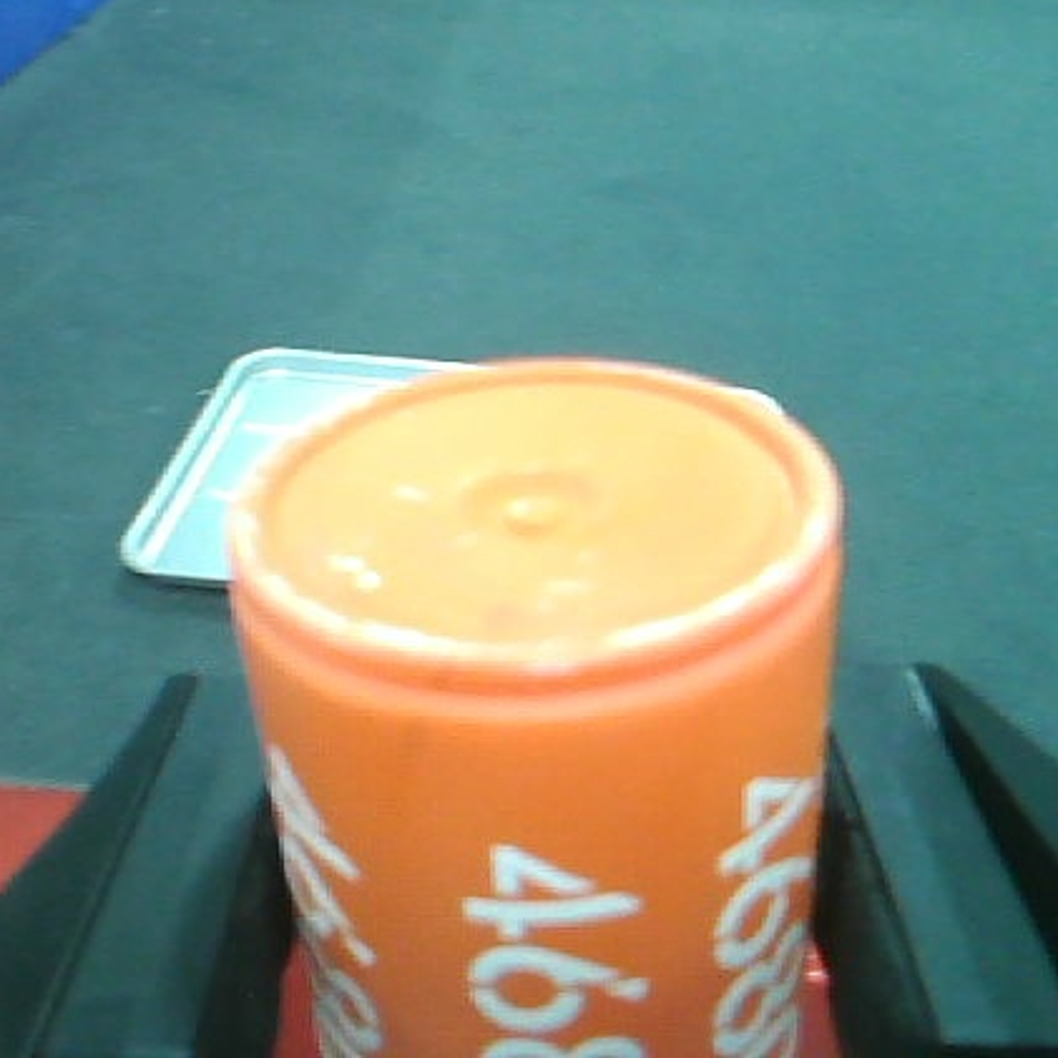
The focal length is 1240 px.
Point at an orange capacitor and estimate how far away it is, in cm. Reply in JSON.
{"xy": [534, 591], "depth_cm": 7.7}
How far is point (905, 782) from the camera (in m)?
0.086
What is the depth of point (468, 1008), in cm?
7.9
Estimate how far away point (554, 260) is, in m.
0.632
